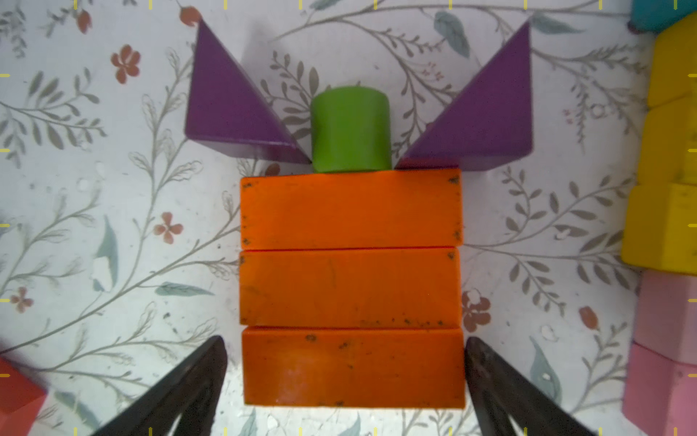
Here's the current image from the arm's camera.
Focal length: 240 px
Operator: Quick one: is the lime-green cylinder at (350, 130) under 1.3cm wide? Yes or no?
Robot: no
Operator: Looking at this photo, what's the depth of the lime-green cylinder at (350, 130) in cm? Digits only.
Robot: 9.5
